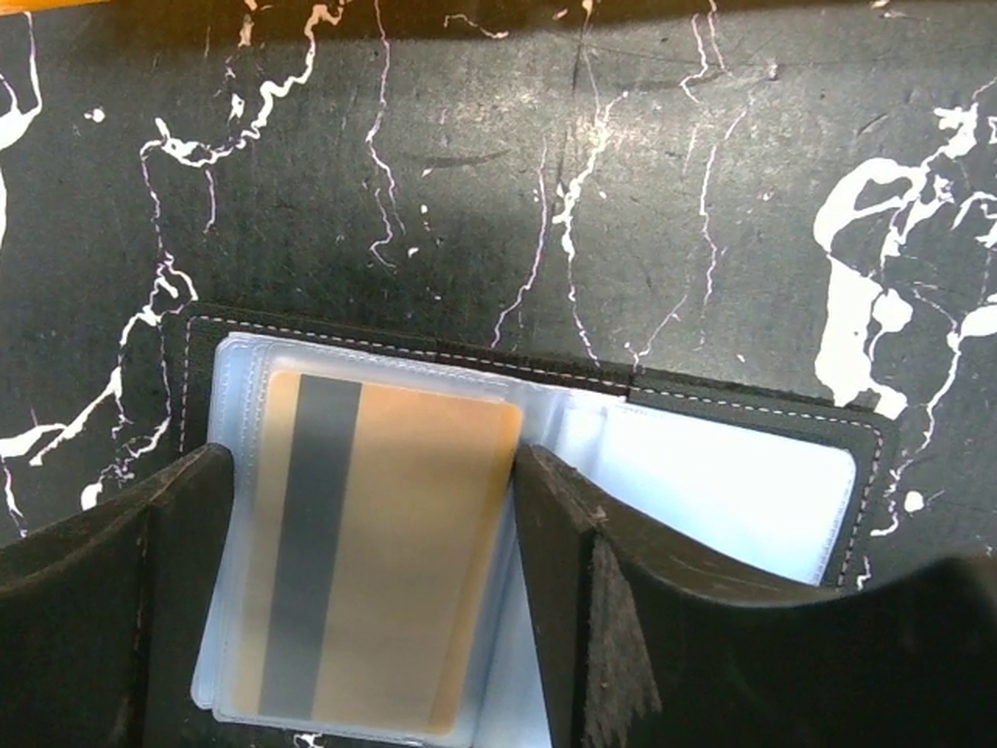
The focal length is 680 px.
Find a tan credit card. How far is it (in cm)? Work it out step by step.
Location: (382, 458)
Opposite edges: (252, 539), (488, 574)
Apparent span = sqrt((488 - 252)^2 + (574 - 539)^2) = 239 px
Actual span: about 5.5 cm
Depth = focal length * actual span / apparent span = 680 * 5.5 / 239 = 15.6 cm
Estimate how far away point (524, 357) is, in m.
0.150
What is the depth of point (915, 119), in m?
0.131
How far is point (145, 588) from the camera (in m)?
0.097
